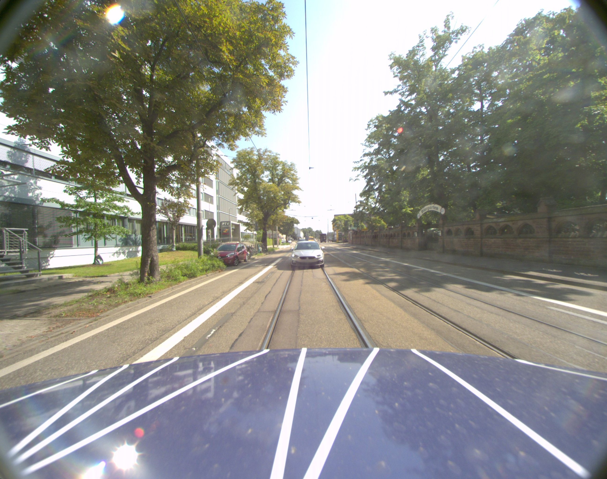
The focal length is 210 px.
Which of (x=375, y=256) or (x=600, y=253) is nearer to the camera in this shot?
(x=600, y=253)

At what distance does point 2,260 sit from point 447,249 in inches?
972

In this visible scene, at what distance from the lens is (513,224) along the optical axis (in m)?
10.7

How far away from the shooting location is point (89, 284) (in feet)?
29.2

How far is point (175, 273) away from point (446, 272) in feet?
37.2

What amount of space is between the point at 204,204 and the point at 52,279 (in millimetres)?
29891

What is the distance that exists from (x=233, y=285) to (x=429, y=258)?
12912mm

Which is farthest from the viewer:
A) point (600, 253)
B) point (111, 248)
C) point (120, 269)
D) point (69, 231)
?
point (111, 248)

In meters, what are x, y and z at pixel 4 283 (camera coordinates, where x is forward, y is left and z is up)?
(8.78, 12.35, -1.70)

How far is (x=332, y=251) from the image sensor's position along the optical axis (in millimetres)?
26440

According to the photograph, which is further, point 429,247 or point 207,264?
point 429,247

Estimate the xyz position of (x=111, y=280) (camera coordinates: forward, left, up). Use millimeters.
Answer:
(9768, 8870, -1775)

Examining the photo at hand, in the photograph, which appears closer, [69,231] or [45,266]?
[45,266]

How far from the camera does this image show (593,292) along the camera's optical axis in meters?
5.81

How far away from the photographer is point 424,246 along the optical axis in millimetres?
19426

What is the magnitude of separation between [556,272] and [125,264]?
23493 millimetres

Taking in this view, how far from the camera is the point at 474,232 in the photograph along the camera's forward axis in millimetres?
13375

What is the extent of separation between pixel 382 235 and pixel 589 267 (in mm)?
21879

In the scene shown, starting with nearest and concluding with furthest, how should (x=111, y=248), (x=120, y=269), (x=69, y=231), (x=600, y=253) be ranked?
(x=600, y=253)
(x=120, y=269)
(x=69, y=231)
(x=111, y=248)

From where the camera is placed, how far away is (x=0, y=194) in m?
11.1

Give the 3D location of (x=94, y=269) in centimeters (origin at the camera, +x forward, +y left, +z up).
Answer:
(1244, 1227, -163)

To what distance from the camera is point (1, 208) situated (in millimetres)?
11318

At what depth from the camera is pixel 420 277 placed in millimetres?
8225
